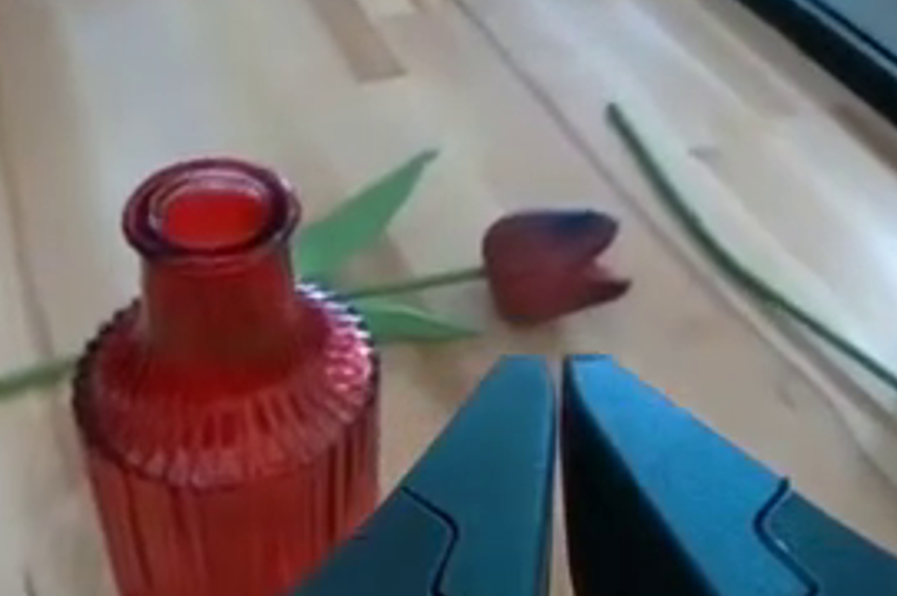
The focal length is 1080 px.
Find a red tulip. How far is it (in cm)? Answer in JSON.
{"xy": [541, 246], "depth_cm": 33.2}
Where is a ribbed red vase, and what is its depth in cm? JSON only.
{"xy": [226, 372], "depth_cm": 18.9}
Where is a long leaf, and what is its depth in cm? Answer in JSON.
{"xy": [342, 233], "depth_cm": 35.1}
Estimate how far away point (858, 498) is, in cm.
30.2
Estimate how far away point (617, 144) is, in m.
0.433
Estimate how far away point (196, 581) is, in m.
0.205
